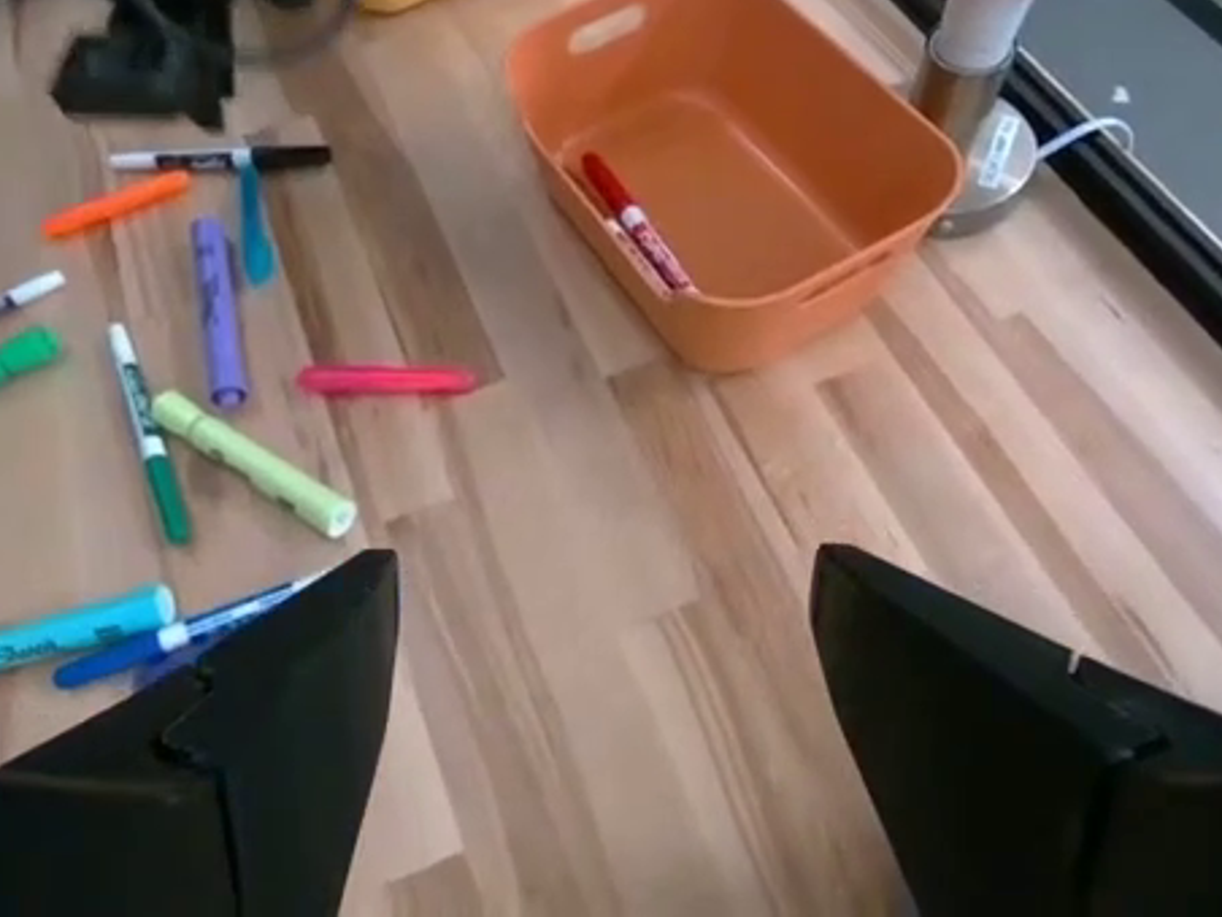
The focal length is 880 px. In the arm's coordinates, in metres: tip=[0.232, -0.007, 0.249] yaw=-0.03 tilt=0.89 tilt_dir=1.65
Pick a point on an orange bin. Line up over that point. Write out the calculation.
Orange bin: at (842, 150)
Where the gripper would land: (653, 820)
Offset right in the image ≈ 0.114 m
Offset up in the image ≈ 0.304 m
Image right, in the arm's axes = (cos(yaw), sin(yaw)) = (cos(-0.03), sin(-0.03)) = (1.000, -0.030)
Image up, in the arm's axes = (-sin(yaw), cos(yaw)) = (0.030, 1.000)
Move = offset right · image right + offset up · image up = 0.114 · (1.000, -0.030) + 0.304 · (0.030, 1.000) = (0.123, 0.301) m
Target = tip + move = (0.232, -0.007) + (0.123, 0.301) = (0.355, 0.294) m
Distance to move = √(0.123² + 0.301²) = 0.325 m
Already lined up (within 0.02 m)? 0.325 ≥ 0.02, so no
